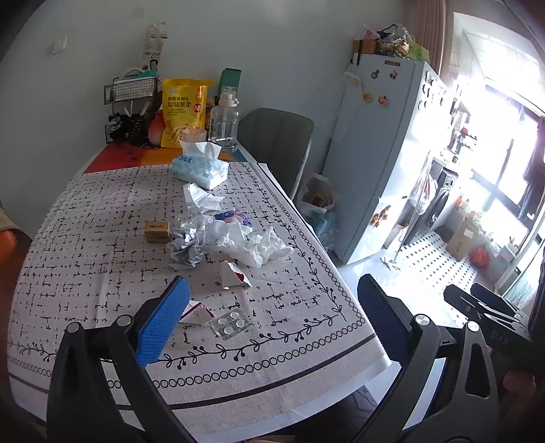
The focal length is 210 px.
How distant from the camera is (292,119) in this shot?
3.222 ft

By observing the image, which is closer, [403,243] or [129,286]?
[129,286]

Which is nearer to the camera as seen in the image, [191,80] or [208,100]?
[191,80]

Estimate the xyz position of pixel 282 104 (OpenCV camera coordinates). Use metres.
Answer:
(0.064, -0.666, 1.101)

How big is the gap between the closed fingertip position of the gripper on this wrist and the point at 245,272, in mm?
216

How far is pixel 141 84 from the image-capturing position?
64.1cm

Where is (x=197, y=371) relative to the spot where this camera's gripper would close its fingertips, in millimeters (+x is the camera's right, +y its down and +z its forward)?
(-89, 147, 59)

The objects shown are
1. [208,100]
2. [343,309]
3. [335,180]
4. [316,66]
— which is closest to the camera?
[343,309]

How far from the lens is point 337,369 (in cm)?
21.7

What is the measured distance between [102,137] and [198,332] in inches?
40.97

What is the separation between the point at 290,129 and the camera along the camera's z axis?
3.165ft

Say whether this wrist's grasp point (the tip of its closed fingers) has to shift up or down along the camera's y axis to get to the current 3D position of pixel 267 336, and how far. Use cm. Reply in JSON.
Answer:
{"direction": "down", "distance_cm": 12.3}

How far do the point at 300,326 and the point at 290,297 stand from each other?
0.053 metres

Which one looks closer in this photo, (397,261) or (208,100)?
(208,100)

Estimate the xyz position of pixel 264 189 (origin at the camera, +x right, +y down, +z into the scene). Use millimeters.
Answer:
(-21, -80, 577)

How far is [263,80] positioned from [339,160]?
0.715 metres

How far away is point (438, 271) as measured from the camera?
153.3 centimetres

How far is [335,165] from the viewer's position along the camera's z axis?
4.474 ft

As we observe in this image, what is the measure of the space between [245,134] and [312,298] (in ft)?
3.200

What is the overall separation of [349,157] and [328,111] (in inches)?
13.14

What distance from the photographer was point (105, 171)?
50.8cm

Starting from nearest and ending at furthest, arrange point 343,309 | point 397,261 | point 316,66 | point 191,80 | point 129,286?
point 129,286
point 343,309
point 191,80
point 316,66
point 397,261

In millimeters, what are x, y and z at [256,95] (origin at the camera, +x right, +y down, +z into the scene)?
(-85, -679, 1015)

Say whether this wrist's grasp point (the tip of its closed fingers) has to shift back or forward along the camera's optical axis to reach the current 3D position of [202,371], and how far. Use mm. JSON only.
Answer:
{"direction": "forward", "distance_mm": 60}

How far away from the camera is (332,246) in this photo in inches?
57.60

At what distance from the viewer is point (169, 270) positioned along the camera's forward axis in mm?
303

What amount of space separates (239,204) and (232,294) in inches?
9.78
